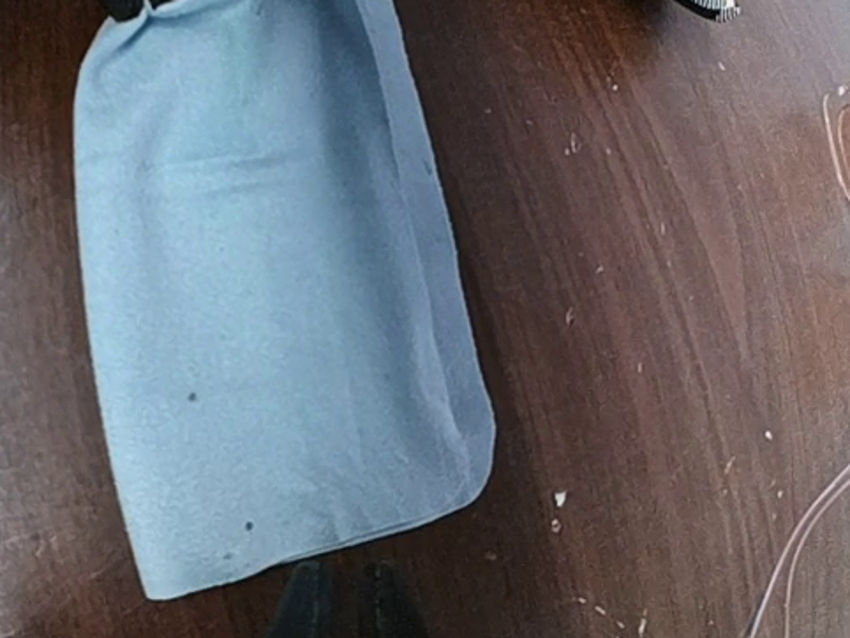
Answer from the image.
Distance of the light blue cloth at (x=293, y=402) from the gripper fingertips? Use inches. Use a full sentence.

The light blue cloth at (x=293, y=402) is located 1.3 in from the end effector's fingertips.

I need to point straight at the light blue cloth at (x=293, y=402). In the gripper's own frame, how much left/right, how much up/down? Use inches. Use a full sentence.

The alignment correction needed for the light blue cloth at (x=293, y=402) in the gripper's own frame is 0.4 in to the left and 0.9 in up.

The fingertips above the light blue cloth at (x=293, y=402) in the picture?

No.

